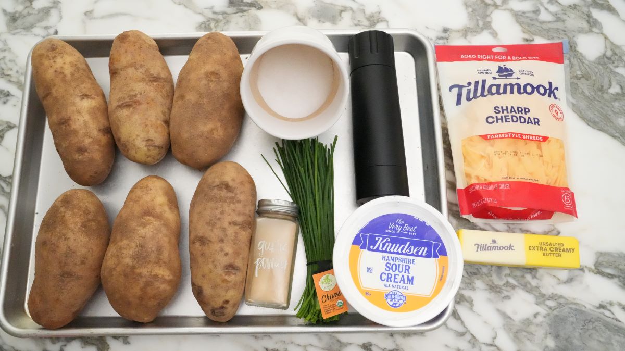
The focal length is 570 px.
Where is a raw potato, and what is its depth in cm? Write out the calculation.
Position in the image: (221, 238)
Edges: (215, 320), (226, 162)
Size in pixels = sqrt((226 - 215)^2 + (320 - 162)^2) = 158 px
Real size: about 14.7 cm
Depth = focal length * real size / size in pixels = 570 * 14.7 / 158 = 53.0 cm
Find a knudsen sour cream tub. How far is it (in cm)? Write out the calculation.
Position in the image: (397, 261)
Edges: (359, 209), (436, 315)
Size in pixels = sqrt((436 - 359)^2 + (315 - 209)^2) = 131 px
Real size: about 11.9 cm
Depth = focal length * real size / size in pixels = 570 * 11.9 / 131 = 51.8 cm
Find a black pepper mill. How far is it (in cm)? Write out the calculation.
Position in the image: (376, 118)
Edges: (370, 30), (381, 195)
Size in pixels = sqrt((381 - 370)^2 + (195 - 30)^2) = 165 px
Real size: about 16.5 cm
Depth = focal length * real size / size in pixels = 570 * 16.5 / 165 = 57.0 cm
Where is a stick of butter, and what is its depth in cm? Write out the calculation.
Position in the image: (519, 249)
Edges: (460, 244), (578, 254)
Size in pixels = sqrt((578 - 460)^2 + (254 - 244)^2) = 118 px
Real size: about 12.1 cm
Depth = focal length * real size / size in pixels = 570 * 12.1 / 118 = 58.4 cm
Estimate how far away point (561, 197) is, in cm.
58.7
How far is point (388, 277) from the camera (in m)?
0.51
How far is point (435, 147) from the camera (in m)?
0.60
